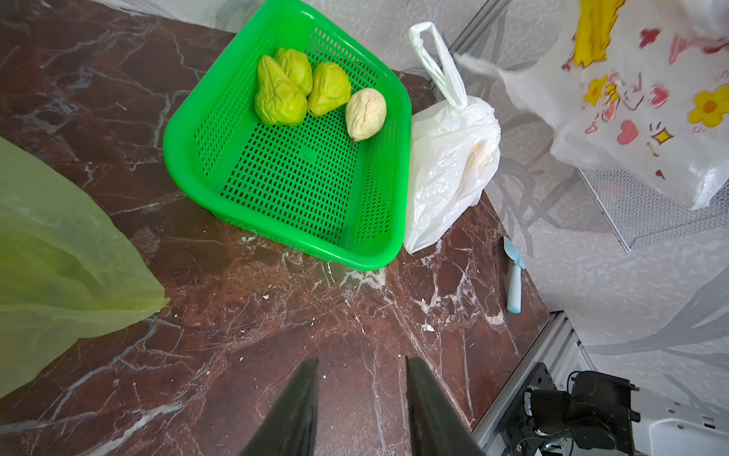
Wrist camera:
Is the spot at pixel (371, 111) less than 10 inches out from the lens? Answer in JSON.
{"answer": false}
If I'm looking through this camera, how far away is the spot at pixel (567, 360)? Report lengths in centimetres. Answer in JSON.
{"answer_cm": 59.7}
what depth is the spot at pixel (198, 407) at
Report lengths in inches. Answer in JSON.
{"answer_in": 9.5}
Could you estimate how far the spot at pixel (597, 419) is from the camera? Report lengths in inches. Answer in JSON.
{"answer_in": 14.0}
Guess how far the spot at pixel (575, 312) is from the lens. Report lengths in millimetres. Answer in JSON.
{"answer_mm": 662}
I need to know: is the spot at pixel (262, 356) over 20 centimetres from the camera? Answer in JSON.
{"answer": true}
